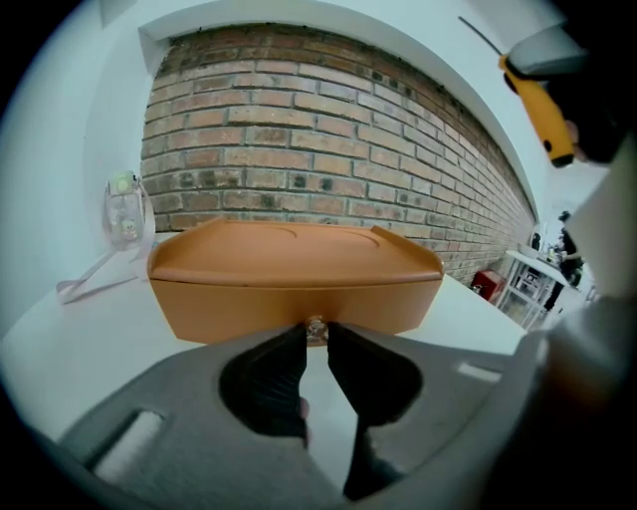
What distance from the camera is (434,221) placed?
0.558 metres

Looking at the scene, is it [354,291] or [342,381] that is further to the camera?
[354,291]

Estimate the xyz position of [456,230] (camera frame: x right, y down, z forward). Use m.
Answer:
(0.722, -0.114, 0.617)

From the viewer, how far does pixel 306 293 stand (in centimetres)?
10.6

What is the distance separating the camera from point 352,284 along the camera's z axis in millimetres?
110

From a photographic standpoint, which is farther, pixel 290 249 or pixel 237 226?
pixel 237 226

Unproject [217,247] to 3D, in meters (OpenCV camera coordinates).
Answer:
(-0.094, -0.005, 0.127)

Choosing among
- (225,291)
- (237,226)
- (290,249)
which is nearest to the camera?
(225,291)

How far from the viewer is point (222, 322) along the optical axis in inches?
4.10

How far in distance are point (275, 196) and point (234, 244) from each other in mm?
303

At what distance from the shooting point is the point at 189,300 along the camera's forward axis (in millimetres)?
100

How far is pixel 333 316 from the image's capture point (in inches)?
4.48

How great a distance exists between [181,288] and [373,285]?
0.463 feet

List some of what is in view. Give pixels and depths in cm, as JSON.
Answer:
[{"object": "small shiny knob", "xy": [316, 330], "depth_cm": 10.4}]

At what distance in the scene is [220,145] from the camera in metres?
0.310

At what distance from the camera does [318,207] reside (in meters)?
0.435

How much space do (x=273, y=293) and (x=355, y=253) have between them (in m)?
0.083

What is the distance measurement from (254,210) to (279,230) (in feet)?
0.901
